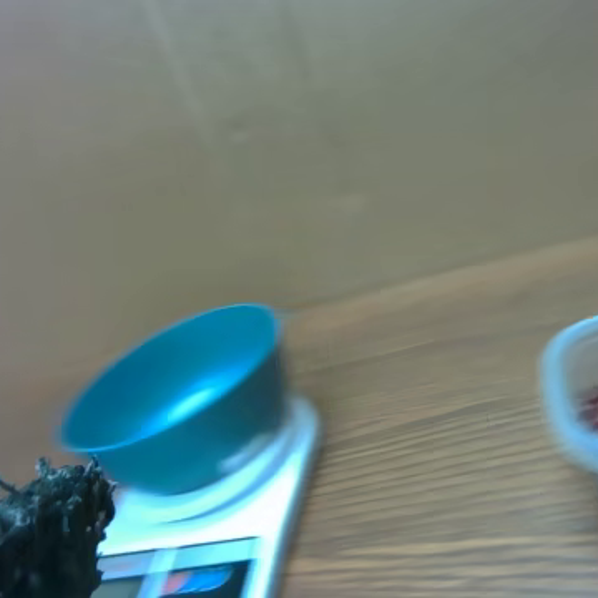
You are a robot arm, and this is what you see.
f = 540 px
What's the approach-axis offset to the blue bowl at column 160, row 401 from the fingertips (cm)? 30.2 centimeters
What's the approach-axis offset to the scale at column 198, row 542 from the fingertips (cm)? 17.4 centimeters
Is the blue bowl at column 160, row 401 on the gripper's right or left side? left
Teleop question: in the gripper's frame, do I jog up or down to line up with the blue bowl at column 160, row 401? down
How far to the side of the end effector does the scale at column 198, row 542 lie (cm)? 11.5 centimeters left
